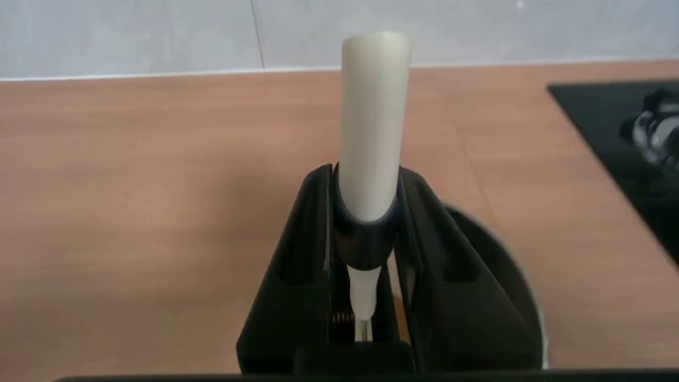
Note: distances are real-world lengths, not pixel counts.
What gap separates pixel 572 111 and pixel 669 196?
196mm

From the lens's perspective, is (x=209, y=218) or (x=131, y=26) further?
(x=131, y=26)

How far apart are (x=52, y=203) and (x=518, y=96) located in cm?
73.9

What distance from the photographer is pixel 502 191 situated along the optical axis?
0.48 meters

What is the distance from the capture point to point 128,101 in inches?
21.45

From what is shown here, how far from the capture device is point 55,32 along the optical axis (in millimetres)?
564

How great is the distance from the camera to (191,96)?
0.56 m

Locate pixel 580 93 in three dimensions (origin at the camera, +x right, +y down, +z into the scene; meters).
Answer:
(0.455, -0.190, 0.632)

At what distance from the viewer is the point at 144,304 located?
35.5 cm

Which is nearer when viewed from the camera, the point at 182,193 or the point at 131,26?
the point at 182,193

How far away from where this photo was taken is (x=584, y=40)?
2.185 ft

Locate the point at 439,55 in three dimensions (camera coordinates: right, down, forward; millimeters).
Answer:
(193, -266, 650)

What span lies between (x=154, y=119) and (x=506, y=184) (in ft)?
1.76

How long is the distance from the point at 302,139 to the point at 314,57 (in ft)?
0.70

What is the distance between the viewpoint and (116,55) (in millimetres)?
605

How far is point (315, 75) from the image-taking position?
2.021ft

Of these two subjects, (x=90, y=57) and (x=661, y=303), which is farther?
(x=90, y=57)
